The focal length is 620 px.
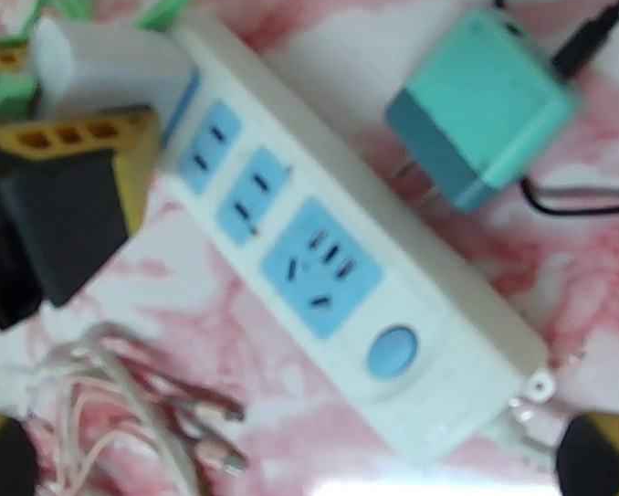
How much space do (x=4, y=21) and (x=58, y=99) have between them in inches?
7.57

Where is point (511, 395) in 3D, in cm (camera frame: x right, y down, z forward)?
(5.6, 4.2, 16.0)

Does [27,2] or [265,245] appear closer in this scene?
[265,245]

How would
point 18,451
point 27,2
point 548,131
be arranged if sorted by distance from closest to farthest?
point 18,451
point 548,131
point 27,2

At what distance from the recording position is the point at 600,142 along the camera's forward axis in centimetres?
16.7

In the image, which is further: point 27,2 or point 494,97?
point 27,2

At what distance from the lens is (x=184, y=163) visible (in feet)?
0.695

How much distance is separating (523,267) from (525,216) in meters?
0.016

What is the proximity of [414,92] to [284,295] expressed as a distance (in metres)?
0.076

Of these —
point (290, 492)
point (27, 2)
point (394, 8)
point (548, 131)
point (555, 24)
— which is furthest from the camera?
point (27, 2)

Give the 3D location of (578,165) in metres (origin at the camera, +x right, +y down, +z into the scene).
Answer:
(0.082, -0.023, 0.172)

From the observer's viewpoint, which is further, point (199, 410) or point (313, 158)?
point (199, 410)

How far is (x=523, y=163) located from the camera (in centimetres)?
15.4

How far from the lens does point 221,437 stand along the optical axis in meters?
0.261

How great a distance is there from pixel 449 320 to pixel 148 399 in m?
0.156

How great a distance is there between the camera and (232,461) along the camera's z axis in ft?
0.838

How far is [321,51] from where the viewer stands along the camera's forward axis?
21.1 centimetres

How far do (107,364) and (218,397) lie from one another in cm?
5.7

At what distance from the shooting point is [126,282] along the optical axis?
27.9cm

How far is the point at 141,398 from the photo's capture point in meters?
0.259

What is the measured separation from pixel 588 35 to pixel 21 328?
0.333 meters

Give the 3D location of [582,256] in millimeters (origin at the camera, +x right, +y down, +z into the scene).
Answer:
(84, 4, 175)

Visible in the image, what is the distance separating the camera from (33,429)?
0.348m
